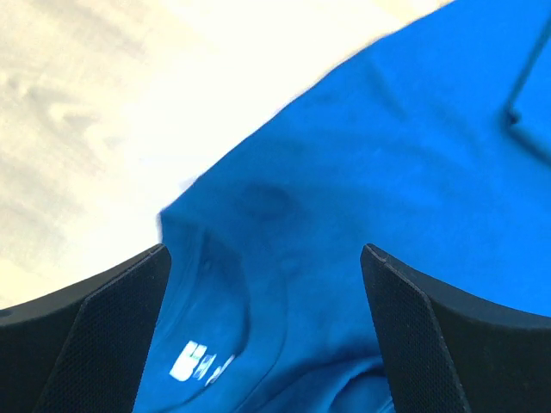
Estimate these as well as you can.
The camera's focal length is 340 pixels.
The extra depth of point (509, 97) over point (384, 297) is 78 millimeters.
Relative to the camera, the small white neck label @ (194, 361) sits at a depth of 201 millimeters.
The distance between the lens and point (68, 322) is 80 millimeters.
